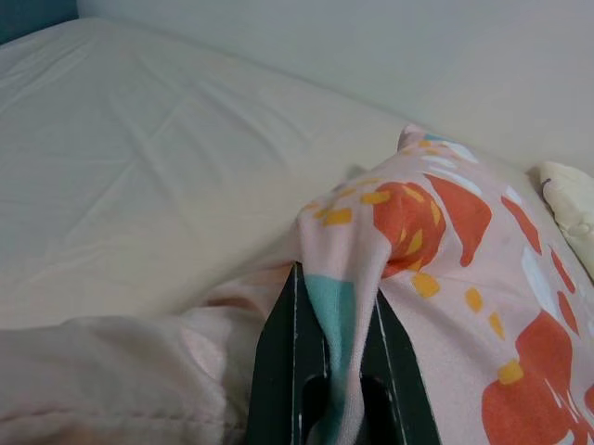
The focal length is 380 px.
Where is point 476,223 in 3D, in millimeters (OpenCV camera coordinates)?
(72, 2, 156)

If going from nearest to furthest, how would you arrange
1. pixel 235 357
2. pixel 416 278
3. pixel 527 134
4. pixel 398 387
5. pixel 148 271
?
pixel 398 387 → pixel 235 357 → pixel 416 278 → pixel 148 271 → pixel 527 134

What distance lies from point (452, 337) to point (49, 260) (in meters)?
0.400

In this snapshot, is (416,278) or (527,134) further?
(527,134)

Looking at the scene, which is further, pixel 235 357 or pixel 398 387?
pixel 235 357

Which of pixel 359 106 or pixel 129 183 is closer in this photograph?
pixel 129 183

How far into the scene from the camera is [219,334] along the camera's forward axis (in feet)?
0.318

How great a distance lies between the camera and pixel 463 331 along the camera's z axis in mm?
116

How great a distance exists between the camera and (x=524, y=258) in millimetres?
174

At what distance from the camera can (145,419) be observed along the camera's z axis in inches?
2.97

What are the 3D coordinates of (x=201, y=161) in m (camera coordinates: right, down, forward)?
(-0.149, -0.086, 0.560)

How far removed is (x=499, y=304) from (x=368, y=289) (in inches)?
3.25

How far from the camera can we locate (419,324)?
11.4 cm

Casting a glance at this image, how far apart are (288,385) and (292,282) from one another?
0.025 meters

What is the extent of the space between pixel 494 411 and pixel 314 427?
0.215ft

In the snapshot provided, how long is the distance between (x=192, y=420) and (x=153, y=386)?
0.040 feet

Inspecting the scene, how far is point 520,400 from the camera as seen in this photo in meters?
0.113

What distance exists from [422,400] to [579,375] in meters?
0.122

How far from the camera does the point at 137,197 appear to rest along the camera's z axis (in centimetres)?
47.4

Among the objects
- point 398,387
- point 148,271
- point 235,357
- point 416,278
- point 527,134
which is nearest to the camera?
point 398,387

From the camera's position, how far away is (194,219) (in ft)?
1.539

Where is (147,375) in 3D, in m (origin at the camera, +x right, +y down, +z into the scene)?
(-0.035, 0.035, 0.084)

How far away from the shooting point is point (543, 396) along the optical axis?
11.8 centimetres
